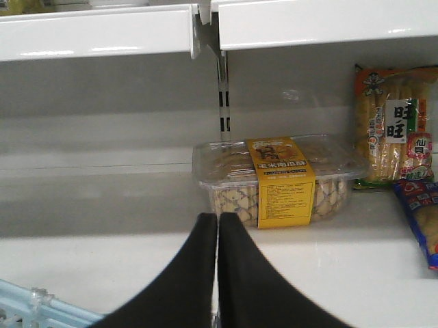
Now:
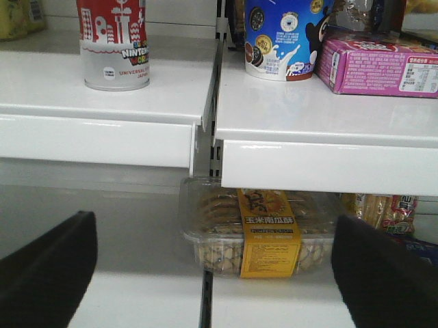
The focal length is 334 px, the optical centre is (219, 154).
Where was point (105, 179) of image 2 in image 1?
[121, 162]
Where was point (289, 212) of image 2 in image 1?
[301, 157]
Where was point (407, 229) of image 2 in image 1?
[426, 174]
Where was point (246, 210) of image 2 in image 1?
[258, 160]
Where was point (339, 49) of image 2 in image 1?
out of view
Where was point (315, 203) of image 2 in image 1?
[327, 151]
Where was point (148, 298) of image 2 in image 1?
[169, 251]
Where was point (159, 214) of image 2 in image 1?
[175, 187]
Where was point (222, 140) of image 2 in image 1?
[215, 8]
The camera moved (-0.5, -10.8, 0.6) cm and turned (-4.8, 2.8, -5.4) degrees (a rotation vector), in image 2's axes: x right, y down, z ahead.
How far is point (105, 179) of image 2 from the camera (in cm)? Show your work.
In image 1: (121, 162)
Lens distortion: small
With the camera's turn undone = (121, 162) rotated by (4.8, -2.8, 5.4) degrees = (104, 124)
Shift in y = 124 − 179 = -55 px
Pixels from centre = 124 − 154 = -30 px
Depth = (focal length × move down − pixels from centre × move ahead) / shift = (334 × (-10.8) − (-30) × 0.6) / (-55) = (-3607.2 − (-18)) / (-55) = -3589.2 / (-55) = 65.3 cm
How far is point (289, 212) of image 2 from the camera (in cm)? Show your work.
In image 1: (301, 157)
Lens distortion: small
With the camera's turn undone = (301, 157) rotated by (4.8, -2.8, 5.4) degrees = (285, 136)
Shift in y = 136 − 212 = -76 px
Pixels from centre = 136 − 154 = -18 px
Depth = (focal length × move down − pixels from centre × move ahead) / shift = (334 × (-10.8) − (-18) × 0.6) / (-76) = (-3607.2 − (-10.8)) / (-76) = -3596.4 / (-76) = 47.3 cm
